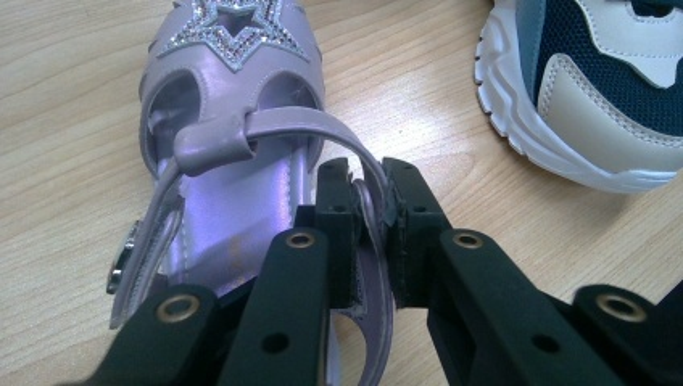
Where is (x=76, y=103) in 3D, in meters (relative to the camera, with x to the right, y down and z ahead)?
(-0.111, -0.037, 0.146)

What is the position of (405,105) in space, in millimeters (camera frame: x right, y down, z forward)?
(33, -43, 174)

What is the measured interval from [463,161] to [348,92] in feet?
0.213

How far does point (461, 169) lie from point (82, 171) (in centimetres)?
16.2

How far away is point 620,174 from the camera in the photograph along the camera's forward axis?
0.463ft

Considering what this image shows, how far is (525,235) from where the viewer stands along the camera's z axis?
0.519 ft

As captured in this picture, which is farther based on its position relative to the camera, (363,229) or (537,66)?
(537,66)

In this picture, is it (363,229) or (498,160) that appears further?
(498,160)

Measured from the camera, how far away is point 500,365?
51 mm

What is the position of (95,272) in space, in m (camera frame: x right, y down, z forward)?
(-0.087, 0.029, 0.124)

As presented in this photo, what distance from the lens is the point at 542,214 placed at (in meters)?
0.164

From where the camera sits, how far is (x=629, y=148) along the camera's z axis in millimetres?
135

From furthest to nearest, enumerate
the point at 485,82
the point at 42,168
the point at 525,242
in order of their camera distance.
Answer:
the point at 485,82 > the point at 525,242 > the point at 42,168

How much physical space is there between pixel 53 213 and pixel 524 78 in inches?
7.97

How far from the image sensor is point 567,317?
62mm

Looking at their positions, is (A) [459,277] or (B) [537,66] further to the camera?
(B) [537,66]

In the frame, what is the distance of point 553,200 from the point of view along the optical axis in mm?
168

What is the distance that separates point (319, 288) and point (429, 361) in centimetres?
9.0

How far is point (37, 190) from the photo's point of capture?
131 mm

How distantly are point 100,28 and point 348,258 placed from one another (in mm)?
167

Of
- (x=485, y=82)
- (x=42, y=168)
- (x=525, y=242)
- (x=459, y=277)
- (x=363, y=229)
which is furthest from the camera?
(x=485, y=82)

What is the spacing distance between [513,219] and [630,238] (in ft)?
0.203

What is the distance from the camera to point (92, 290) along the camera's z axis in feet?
0.398
